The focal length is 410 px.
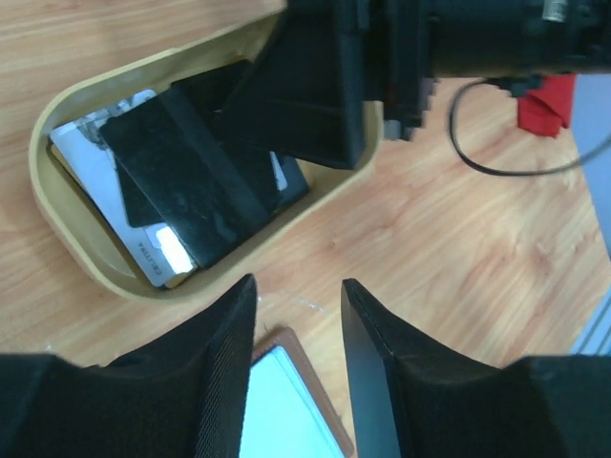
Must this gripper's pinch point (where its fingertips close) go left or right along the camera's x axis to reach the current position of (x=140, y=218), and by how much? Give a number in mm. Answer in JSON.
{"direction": "left", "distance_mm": 77}

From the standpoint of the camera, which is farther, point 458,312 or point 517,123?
point 517,123

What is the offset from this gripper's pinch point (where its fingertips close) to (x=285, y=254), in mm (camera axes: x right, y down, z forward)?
(-10, -4, 113)

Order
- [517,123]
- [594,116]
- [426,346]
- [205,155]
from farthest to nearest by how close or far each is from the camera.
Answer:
[594,116]
[517,123]
[205,155]
[426,346]

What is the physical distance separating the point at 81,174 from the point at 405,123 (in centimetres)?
14.4

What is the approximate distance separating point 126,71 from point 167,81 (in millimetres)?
38

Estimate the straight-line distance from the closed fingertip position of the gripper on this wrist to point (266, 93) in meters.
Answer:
0.088

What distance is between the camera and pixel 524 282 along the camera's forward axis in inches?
16.63

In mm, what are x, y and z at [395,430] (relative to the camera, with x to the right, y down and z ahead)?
(14, 32, 65)

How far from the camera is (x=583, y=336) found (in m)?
0.490

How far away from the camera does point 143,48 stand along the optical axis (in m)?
0.221

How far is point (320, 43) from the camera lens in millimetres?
160

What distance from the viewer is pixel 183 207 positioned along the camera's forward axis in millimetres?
209

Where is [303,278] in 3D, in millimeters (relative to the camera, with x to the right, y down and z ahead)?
(-2, 32, 268)

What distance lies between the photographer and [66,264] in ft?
0.630

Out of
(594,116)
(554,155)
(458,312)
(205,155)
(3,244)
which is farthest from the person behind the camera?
(594,116)

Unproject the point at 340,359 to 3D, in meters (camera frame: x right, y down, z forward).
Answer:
(0.023, 0.089, 0.280)

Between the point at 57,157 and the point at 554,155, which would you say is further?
the point at 554,155

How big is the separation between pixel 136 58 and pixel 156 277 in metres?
0.118

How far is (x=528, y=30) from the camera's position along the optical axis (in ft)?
0.464

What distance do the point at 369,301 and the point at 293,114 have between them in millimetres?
100

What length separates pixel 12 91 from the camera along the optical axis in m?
0.186

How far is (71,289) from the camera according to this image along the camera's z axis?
19.2 centimetres

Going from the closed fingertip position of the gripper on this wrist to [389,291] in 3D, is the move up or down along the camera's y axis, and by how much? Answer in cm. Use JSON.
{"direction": "down", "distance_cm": 2.7}

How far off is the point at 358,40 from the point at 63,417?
149 mm

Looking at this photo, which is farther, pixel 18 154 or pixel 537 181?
pixel 537 181

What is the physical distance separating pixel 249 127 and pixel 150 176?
54 millimetres
